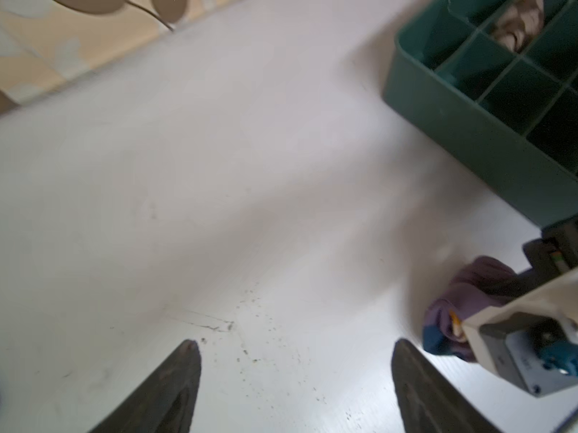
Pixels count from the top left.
As seen in the photo, which lies farther from the camera: pixel (301, 161) or pixel (366, 341)? Answer in a sentence.

Pixel (301, 161) is further away.

Tell me if pixel (40, 125) is beyond 30 cm from the camera. Reply YES or NO.

YES

What's the 3D distance pixel (40, 125) to pixel (301, 161)? Answer in a sentence.

It comes to 40.3 cm.

